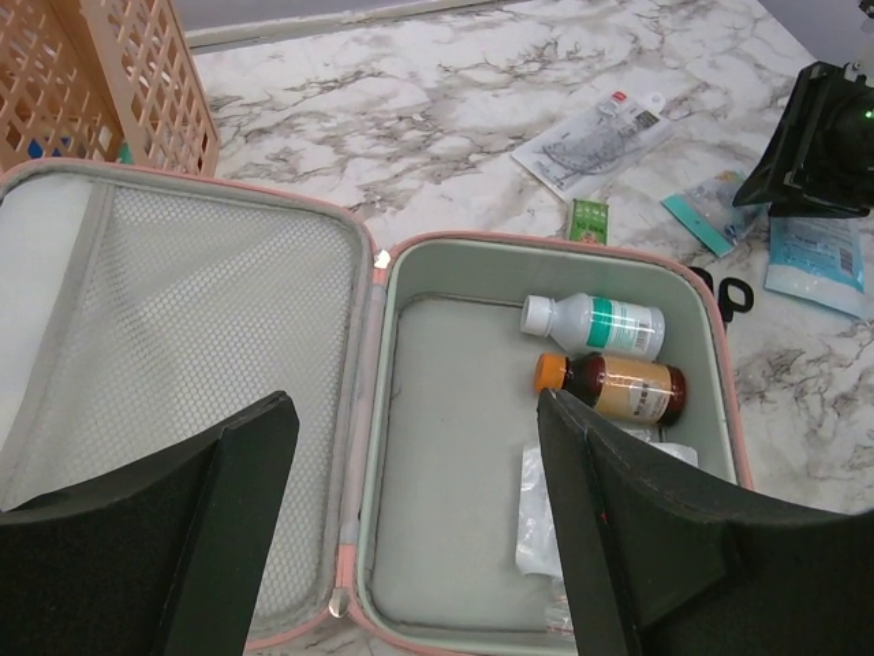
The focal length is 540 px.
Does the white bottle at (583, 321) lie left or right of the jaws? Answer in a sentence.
To bring the tool in line with the white bottle at (583, 321), nudge it right.
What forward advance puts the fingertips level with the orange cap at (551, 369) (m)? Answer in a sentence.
The orange cap at (551, 369) lies ahead of the gripper tips, along the gripper axis, by 0.138 m.
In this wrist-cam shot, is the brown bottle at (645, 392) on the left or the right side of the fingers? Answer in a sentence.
To grasp the brown bottle at (645, 392), the jaws have to slide right.
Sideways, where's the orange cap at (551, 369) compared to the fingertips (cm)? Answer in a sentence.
To line the gripper up with the orange cap at (551, 369), it needs to move 8.4 cm to the right.
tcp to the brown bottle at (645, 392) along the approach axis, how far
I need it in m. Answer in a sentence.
The axial distance from the jaws to the brown bottle at (645, 392) is 0.120 m.
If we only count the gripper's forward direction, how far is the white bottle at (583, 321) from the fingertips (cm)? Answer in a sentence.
The approach depth from the fingertips to the white bottle at (583, 321) is about 17.1 cm.
